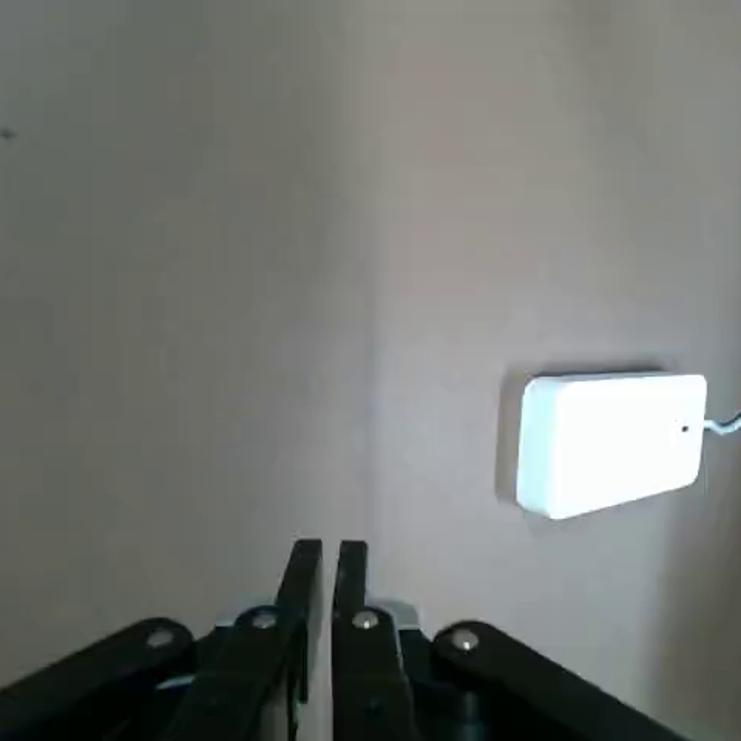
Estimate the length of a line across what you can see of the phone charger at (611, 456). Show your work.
Physical size ≈ 9.0 cm
Edges: (611, 374), (611, 505)
Size in pixels = 505 - 374 = 131 px
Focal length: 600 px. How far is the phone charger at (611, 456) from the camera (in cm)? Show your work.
Depth = focal length · physical size / size in pixels = 600 · 9.0 / 131 = 41.2 cm
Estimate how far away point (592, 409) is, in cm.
38.3
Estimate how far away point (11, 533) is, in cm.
22.2
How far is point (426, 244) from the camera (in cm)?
32.3
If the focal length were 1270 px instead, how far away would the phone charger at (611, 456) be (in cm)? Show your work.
Depth = focal length · physical size / size in pixels = 1270 · 9.0 / 131 = 87.3 cm
